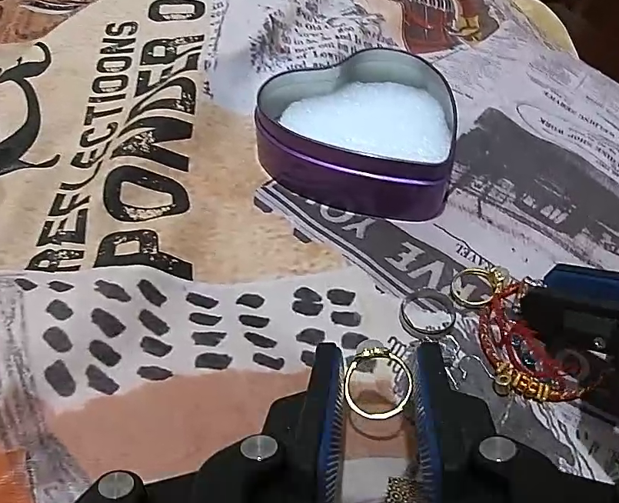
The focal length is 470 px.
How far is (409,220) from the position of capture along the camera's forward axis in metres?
0.213

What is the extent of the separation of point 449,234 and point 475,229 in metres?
0.013

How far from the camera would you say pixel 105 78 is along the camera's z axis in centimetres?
25.4

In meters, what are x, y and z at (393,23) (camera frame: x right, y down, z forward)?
(0.060, -0.174, 0.328)

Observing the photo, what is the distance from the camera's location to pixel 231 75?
10.04 inches

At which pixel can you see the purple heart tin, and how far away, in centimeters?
(357, 136), 21.6 centimeters

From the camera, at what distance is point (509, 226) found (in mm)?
204

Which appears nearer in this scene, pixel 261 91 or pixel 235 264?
pixel 235 264

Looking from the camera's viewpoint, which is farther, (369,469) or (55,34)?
(55,34)

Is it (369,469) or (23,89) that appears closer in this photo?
(369,469)

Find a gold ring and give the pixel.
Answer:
(377,388)

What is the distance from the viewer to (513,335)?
16.8cm

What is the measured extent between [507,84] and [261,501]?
28.9 cm

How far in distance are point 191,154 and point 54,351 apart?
0.405ft

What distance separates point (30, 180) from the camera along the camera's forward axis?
19.4 centimetres

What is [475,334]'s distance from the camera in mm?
171

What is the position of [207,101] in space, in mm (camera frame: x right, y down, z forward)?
(-56, -78, 238)

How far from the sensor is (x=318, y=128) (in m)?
0.219

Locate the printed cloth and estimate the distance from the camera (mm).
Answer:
(88, 221), 180 mm

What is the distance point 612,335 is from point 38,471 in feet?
0.573
